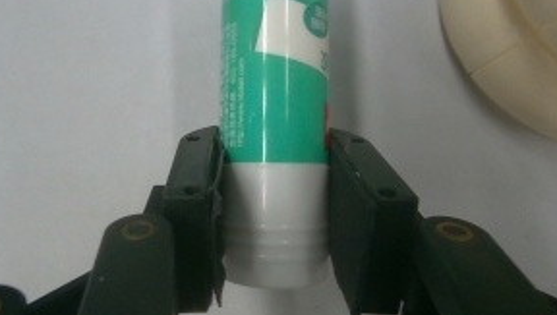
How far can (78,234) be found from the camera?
0.435ft

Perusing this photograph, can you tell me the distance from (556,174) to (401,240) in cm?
9.4

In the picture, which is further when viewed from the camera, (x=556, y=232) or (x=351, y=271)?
(x=556, y=232)

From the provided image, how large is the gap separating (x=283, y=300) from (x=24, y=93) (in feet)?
0.370

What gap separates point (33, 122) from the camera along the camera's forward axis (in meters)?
0.137

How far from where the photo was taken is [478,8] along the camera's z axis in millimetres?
120

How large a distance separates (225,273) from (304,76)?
0.151 feet

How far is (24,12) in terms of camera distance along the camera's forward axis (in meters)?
0.141

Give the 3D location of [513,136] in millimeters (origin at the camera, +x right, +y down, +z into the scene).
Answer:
(75, -7, 144)

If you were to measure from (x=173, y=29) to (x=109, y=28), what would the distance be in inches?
0.91

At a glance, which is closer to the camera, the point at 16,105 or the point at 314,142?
the point at 314,142

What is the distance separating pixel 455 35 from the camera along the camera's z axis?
13.2cm

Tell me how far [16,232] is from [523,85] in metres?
0.160

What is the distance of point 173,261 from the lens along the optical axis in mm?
63

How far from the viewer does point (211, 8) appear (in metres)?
0.145

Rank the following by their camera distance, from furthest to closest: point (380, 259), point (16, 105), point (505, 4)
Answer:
point (16, 105) > point (505, 4) > point (380, 259)

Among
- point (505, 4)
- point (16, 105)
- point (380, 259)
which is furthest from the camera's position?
point (16, 105)

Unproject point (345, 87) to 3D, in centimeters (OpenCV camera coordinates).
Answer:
(2.2, -2.3, 14.3)

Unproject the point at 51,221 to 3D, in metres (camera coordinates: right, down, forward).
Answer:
(-0.076, 0.021, 0.133)

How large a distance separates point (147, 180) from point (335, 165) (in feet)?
0.232

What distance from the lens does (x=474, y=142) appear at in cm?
14.3

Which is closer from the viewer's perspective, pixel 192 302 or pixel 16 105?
pixel 192 302

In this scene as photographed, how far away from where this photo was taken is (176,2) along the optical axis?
0.474ft
